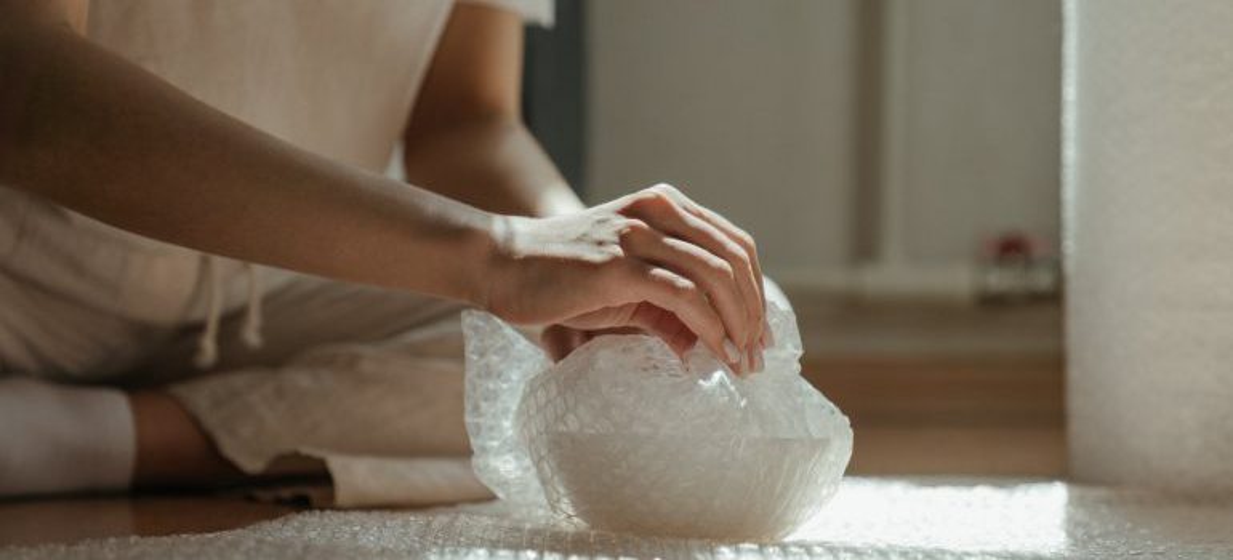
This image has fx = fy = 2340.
Quick one: how much further out is the drawstring tie seen at (216, 312) than the bubble wrap bundle seen at (652, 434)? Tell me briefly.
Answer: Something like 0.36 m.
Quick one: how much further out is point (1211, 23) than point (718, 423)? Tell me briefly.
Answer: Something like 0.33 m.
Quick one: how much further out is point (5, 364) than point (671, 450)? Tell me briefly.
Answer: Something like 0.38 m.
